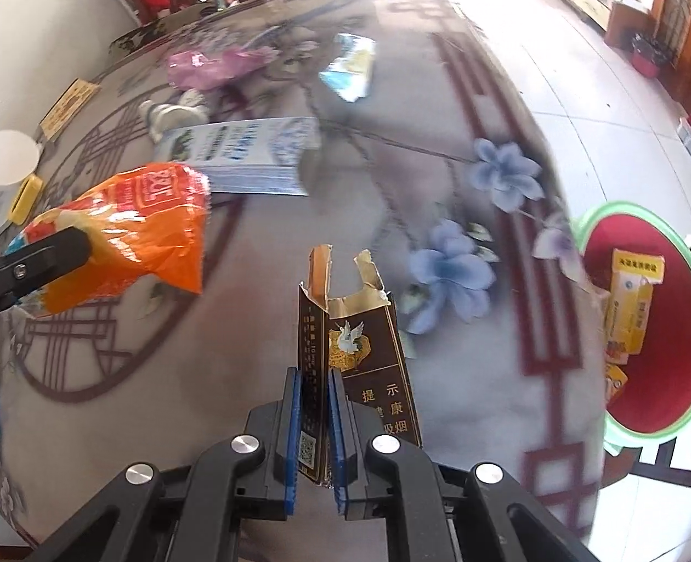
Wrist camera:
Question: In terms of distance to the camera, which is greater: the torn brown cigarette box at <354, 355> or pixel <530, 517>?
Options: the torn brown cigarette box at <354, 355> | pixel <530, 517>
Answer: the torn brown cigarette box at <354, 355>

Question: Tell me how far into the scene pixel <568, 232> sits, measured from the camera.
Options: 13.4 in | 7.6 in | 41.5 in | 23.6 in
Answer: 7.6 in

Question: Can you measure the torn brown cigarette box at <354, 355> to pixel <530, 517>?
Options: 15.6 in | 3.6 in | 7.5 in
Answer: 3.6 in

Question: Depth of pixel <426, 303> minus depth of pixel <124, 247>?
Options: 2.8 in | 4.9 in
Answer: 2.8 in

Question: what depth is pixel <261, 500> at
Options: 2.3 in | 1.4 in
Answer: 2.3 in

Question: Camera distance of pixel <208, 98>?
Options: 12.7 in | 6.9 in | 23.2 in | 3.8 in
Answer: 12.7 in

Question: What distance is pixel <431, 190> from the camera at?
Options: 14.3 in | 5.4 in | 8.8 in
Answer: 8.8 in

